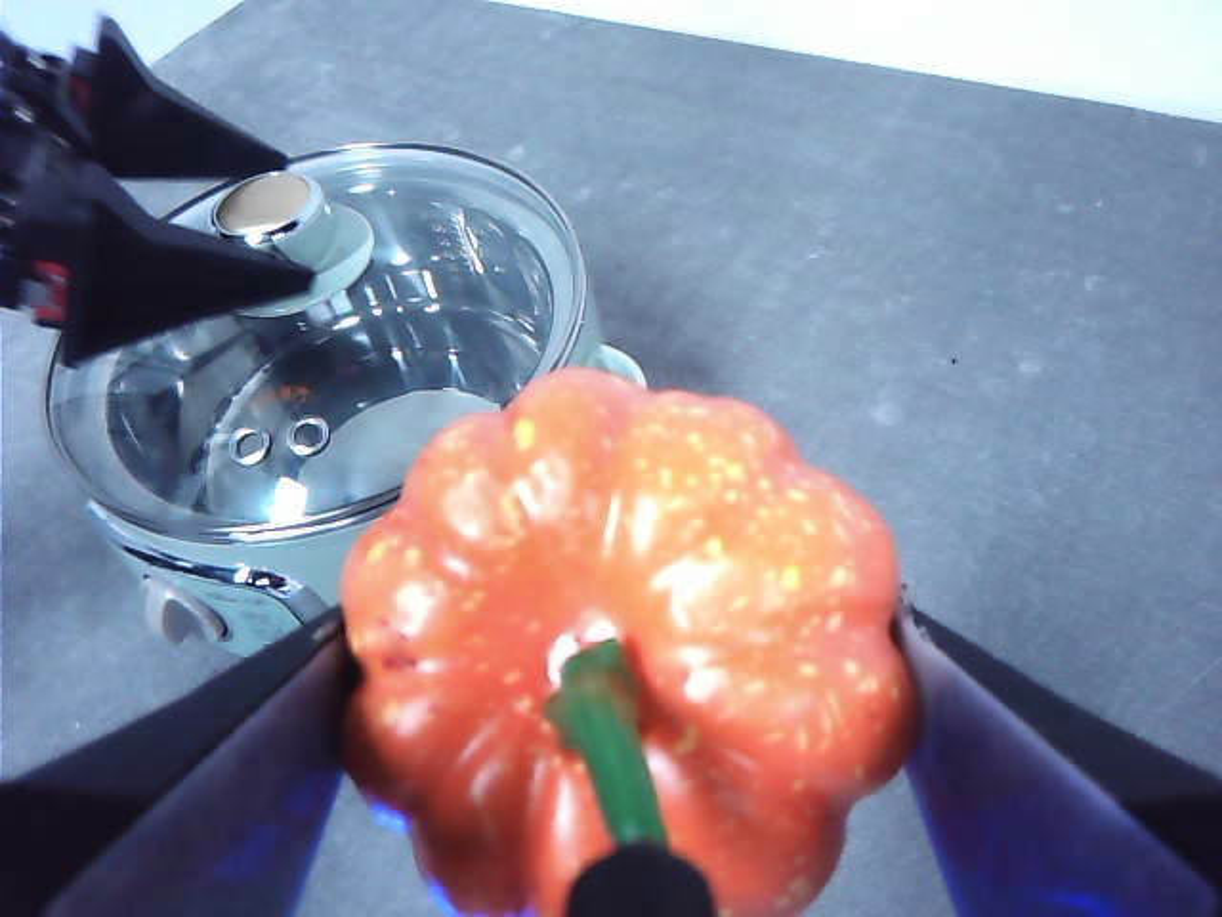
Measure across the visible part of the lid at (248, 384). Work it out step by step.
Real size ~ 23.8 cm
Endpoints: (100, 503), (512, 173)
Size in pixels = sqrt((512 - 100)**2 + (503 - 173)**2) = 528 px
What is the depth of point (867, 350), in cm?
51.5
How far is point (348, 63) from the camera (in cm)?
79.5
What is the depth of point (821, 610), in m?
0.11
